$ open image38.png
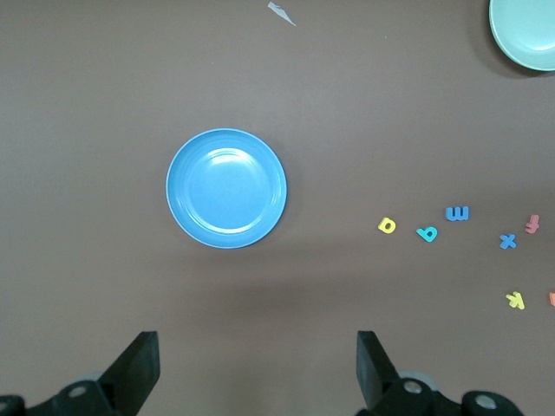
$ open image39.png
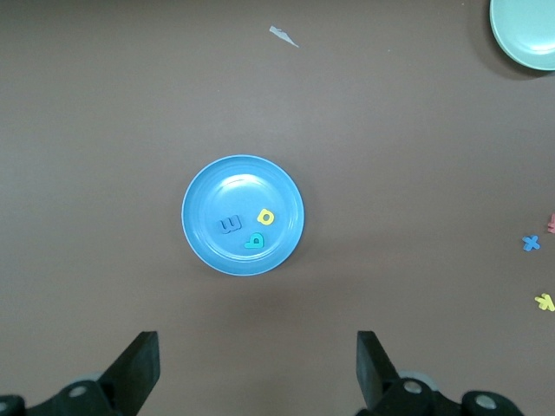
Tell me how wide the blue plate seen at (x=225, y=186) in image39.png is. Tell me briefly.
About 7.8 inches across.

